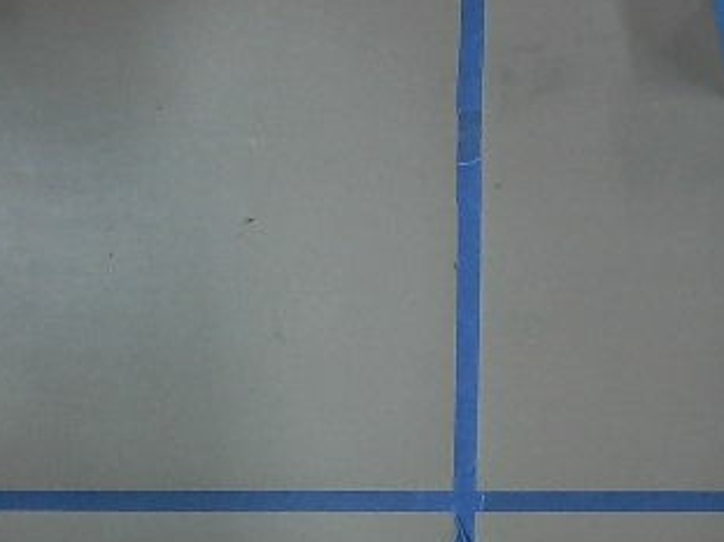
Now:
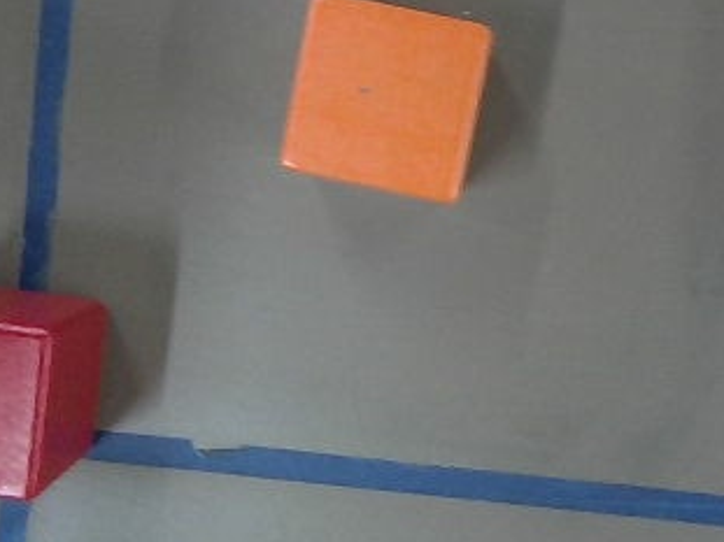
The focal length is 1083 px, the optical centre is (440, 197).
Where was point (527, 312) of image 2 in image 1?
out of view
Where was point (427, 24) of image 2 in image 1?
out of view
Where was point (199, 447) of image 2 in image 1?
out of view
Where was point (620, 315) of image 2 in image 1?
out of view
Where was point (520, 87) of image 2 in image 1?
out of view
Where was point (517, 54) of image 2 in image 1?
out of view
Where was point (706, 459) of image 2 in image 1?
out of view
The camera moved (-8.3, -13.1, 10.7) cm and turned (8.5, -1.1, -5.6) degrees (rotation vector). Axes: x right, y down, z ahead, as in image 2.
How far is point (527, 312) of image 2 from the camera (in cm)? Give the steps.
Same point in image 1: out of view, so can't triangulate
Depth by eye ≈ 34.3 cm
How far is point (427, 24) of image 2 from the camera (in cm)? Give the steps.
Same point in image 1: out of view, so can't triangulate
Depth by eye ≈ 29.0 cm
